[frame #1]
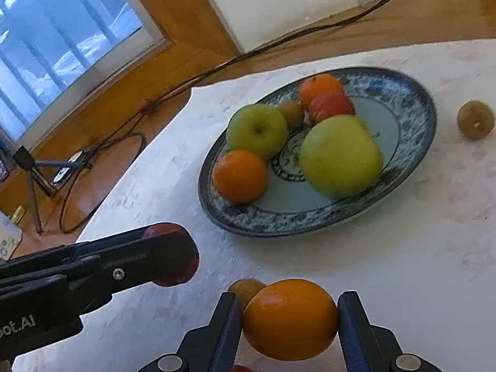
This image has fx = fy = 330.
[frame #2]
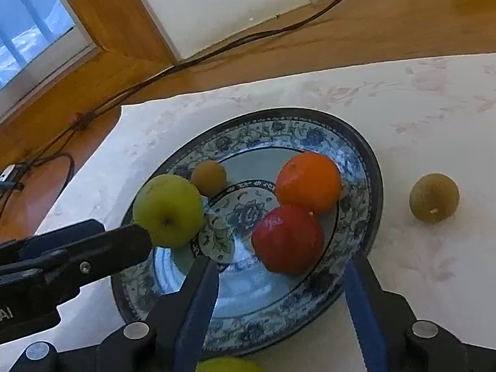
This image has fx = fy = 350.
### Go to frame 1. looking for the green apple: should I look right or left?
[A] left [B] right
B

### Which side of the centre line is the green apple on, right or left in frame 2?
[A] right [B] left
B

